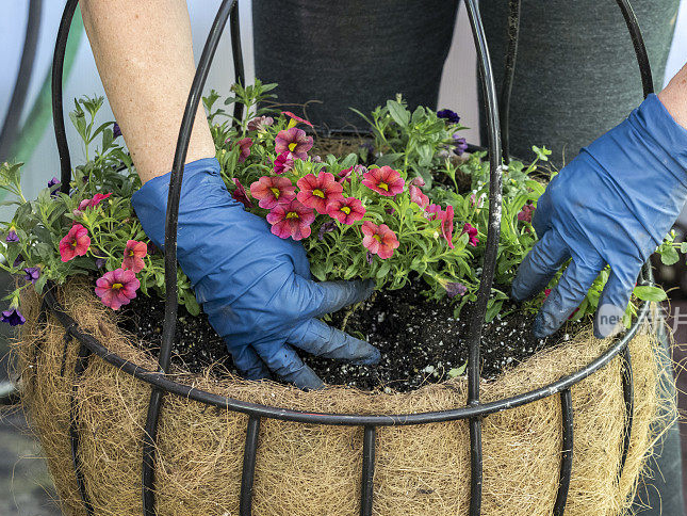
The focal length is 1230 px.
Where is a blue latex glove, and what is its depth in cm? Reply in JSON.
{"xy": [251, 279], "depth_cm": 84.0}
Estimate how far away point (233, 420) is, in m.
0.763
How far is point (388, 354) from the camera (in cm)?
93.3
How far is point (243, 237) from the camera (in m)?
0.844
